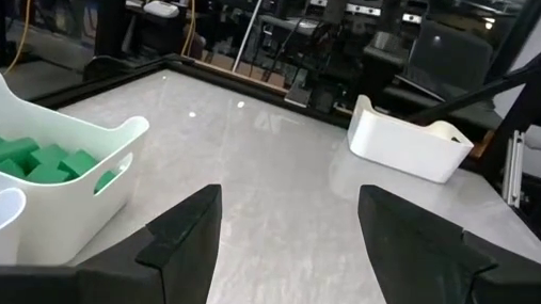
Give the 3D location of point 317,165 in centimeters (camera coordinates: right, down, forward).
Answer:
(7.0, 2.1, 53.1)

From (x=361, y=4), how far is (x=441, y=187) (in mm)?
338

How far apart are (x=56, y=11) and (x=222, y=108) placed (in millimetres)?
2789

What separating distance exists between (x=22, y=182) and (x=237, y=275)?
0.177 m

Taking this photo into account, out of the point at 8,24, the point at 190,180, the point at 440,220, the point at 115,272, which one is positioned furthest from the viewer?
the point at 8,24

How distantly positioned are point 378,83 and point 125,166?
2.771ft

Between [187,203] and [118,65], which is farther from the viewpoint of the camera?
[118,65]

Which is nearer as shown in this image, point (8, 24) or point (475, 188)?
point (475, 188)

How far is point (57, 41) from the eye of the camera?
276.7 cm

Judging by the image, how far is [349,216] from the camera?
0.432m

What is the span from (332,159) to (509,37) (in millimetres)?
3098

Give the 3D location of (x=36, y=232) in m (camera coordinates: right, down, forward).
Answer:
(-0.159, 0.054, 0.225)

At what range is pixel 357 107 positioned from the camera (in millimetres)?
647

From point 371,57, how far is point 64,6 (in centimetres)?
269.4

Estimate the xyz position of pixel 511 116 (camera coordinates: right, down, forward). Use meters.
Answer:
(0.461, -0.068, 0.685)

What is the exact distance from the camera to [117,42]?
5.715 ft

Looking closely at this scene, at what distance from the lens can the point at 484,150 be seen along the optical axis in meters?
0.738

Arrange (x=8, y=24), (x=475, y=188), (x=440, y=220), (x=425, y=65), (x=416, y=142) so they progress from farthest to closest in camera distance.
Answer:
(x=8, y=24) → (x=425, y=65) → (x=475, y=188) → (x=416, y=142) → (x=440, y=220)

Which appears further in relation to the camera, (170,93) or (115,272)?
(170,93)

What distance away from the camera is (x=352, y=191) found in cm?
49.0

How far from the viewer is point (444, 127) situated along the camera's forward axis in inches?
26.89

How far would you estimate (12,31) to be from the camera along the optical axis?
2318mm

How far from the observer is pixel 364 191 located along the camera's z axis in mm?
103
